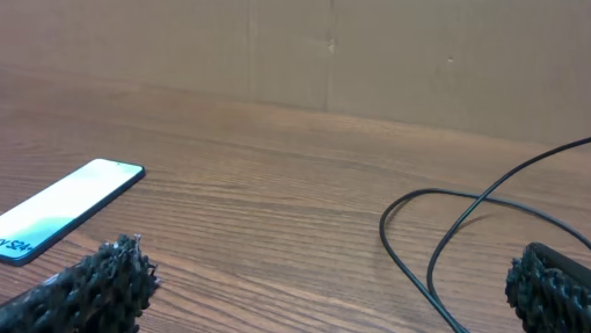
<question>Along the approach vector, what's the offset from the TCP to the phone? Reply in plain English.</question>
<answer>That'd be 201 mm.</answer>
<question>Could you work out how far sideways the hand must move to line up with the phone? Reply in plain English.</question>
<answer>About 297 mm to the left, I think.</answer>
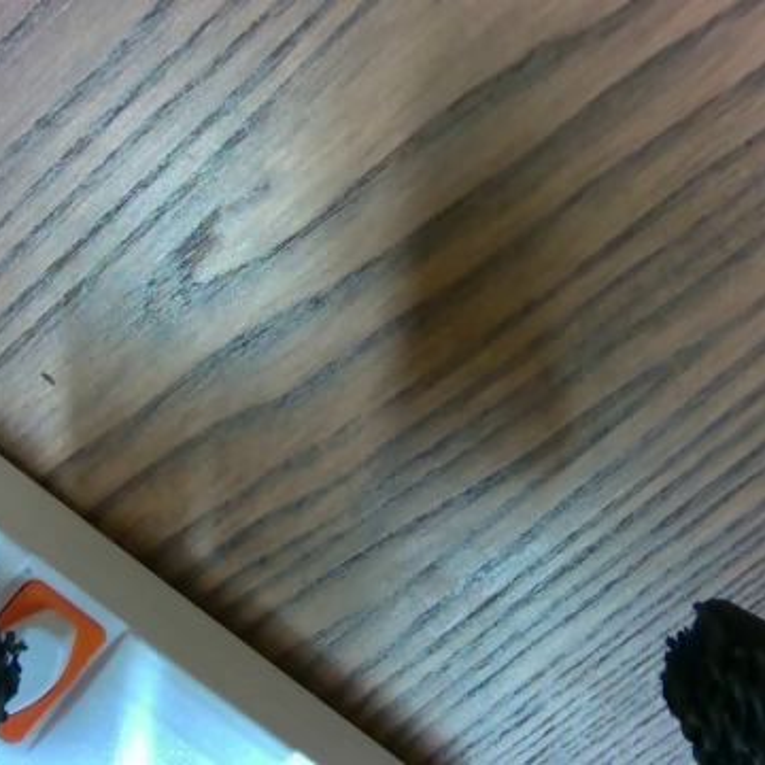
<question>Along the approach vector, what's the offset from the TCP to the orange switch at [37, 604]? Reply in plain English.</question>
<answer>That'd be 10 mm.</answer>
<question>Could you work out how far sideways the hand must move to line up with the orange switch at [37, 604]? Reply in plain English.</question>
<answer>About 49 mm to the left, I think.</answer>
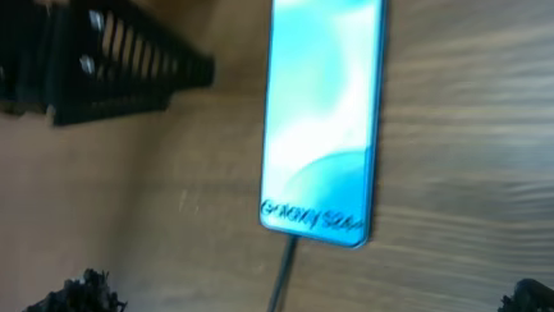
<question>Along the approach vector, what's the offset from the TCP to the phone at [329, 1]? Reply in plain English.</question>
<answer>That'd be 184 mm.</answer>
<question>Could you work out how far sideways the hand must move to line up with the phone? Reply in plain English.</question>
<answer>About 5 mm to the right, I think.</answer>
